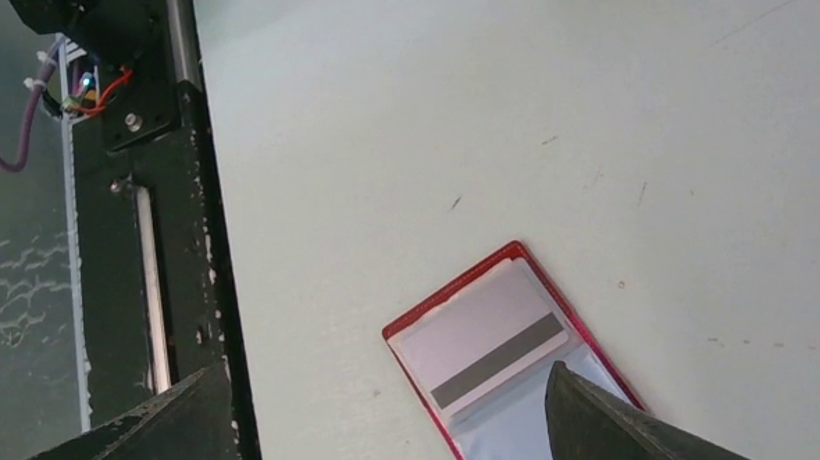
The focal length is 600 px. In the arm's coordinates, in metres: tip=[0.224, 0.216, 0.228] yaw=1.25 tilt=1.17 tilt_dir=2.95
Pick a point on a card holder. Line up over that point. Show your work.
Card holder: at (478, 341)
Spot straight below the gripper: (497, 433)
Error right in the image ≈ -0.009 m
Error up in the image ≈ 0.054 m
Image right, in the arm's axes = (cos(yaw), sin(yaw)) = (cos(1.25), sin(1.25)) = (0.315, 0.949)
Image up, in the arm's axes = (-sin(yaw), cos(yaw)) = (-0.949, 0.315)
Move = error right × image right + error up × image up = -0.009 × (0.315, 0.949) + 0.054 × (-0.949, 0.315) = (-0.054, 0.008) m
New position = tip + move = (0.224, 0.216) + (-0.054, 0.008) = (0.170, 0.224) m
Length of the move = √((-0.054)² + 0.008²) = 0.055 m
Already lined up (within 0.02 m)? 0.055 ≥ 0.02, so no
